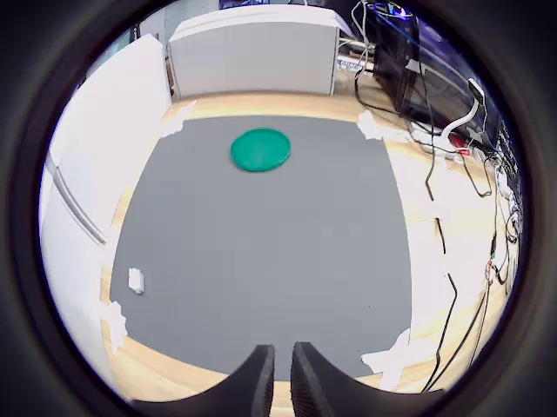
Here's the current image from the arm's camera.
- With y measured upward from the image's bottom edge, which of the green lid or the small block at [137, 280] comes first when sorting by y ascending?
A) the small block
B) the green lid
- A
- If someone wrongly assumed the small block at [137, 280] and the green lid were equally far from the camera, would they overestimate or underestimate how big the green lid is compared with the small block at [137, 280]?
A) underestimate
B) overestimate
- A
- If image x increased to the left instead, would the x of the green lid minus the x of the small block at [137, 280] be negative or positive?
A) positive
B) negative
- B
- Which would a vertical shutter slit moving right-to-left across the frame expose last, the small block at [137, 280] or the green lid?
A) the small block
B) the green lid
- A
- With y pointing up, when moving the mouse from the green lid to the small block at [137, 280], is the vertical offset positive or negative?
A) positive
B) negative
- B
